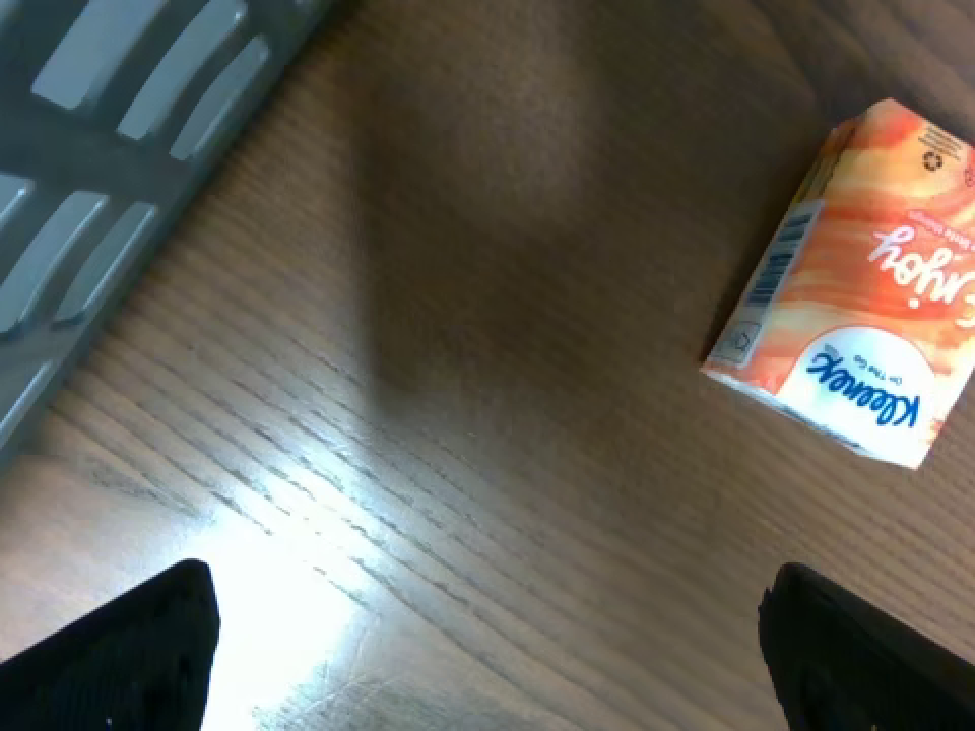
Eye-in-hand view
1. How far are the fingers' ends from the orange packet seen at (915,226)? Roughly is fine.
13 cm
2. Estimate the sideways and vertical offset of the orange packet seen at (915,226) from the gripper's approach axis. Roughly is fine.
right 10 cm and up 3 cm
